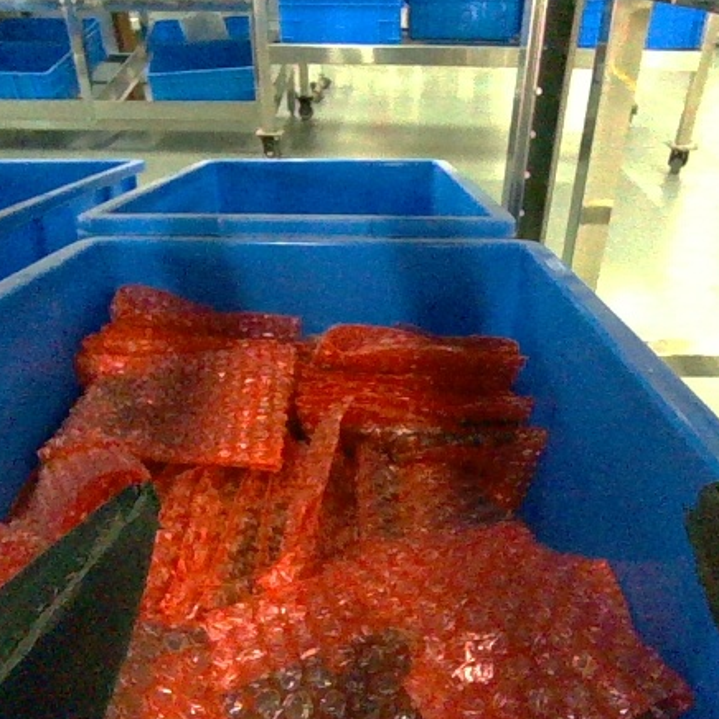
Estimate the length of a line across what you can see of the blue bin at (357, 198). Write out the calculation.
True size ~ 35.1 cm
Edge pixels: (117, 198), (490, 198)
Size in the image = 490 - 117 = 373 px
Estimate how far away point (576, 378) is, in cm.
35.3
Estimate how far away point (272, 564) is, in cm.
28.0
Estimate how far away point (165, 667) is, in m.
0.232
